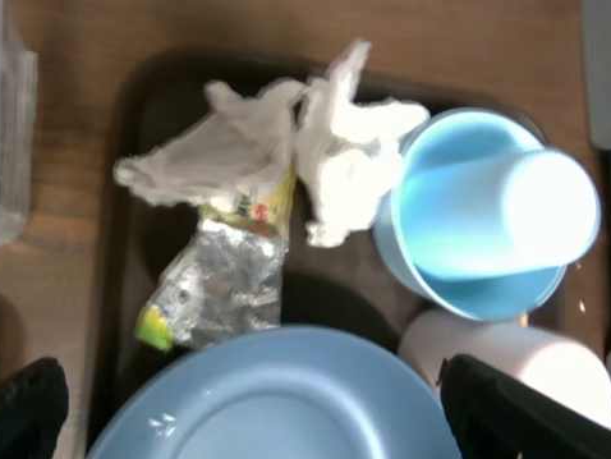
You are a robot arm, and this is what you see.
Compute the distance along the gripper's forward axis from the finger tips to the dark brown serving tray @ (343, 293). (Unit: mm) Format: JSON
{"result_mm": 144}
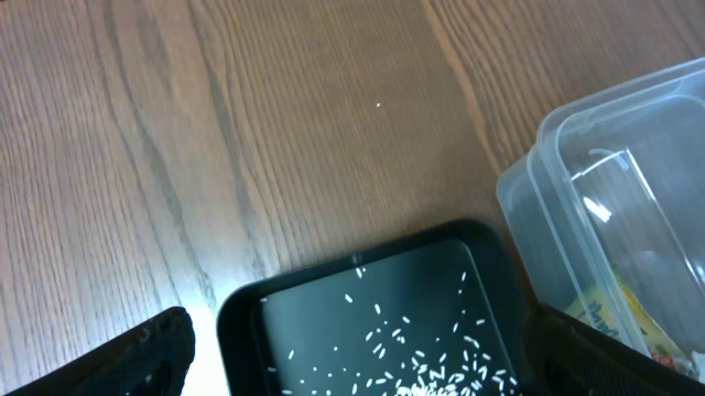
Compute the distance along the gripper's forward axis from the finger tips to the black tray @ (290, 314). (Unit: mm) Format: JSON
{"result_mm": 124}
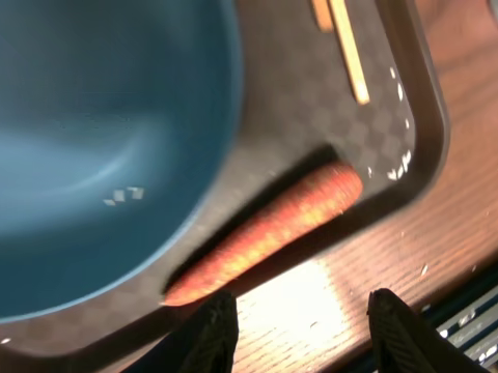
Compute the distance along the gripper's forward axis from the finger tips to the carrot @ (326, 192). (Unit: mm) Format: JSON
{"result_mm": 90}
